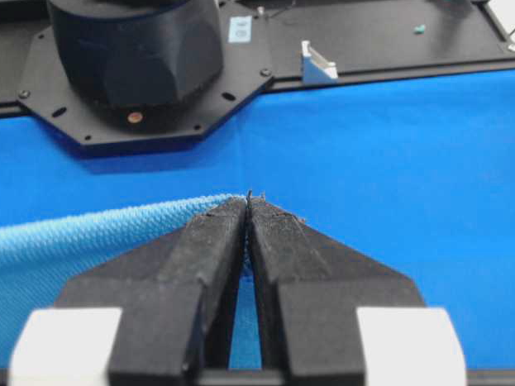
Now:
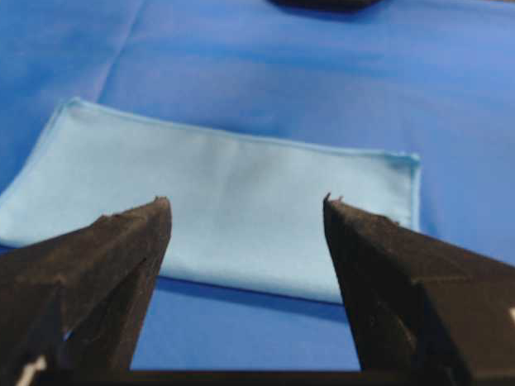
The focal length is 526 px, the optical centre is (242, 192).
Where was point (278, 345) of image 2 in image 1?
out of view
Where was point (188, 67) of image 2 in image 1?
out of view
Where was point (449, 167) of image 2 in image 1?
out of view
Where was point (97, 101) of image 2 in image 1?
out of view
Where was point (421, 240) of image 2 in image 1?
on the gripper
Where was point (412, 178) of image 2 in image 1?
out of view
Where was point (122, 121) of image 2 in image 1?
out of view
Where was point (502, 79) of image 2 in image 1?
[394, 218]
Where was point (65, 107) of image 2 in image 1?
out of view
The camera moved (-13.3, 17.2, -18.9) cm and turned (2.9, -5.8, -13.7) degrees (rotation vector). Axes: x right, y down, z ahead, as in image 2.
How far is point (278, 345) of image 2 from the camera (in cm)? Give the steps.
In image 1: out of view, so can't triangulate
Estimated depth ≈ 32.4 cm
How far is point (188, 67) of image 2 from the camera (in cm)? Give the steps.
In image 1: out of view, so can't triangulate
Estimated depth ≈ 51.2 cm
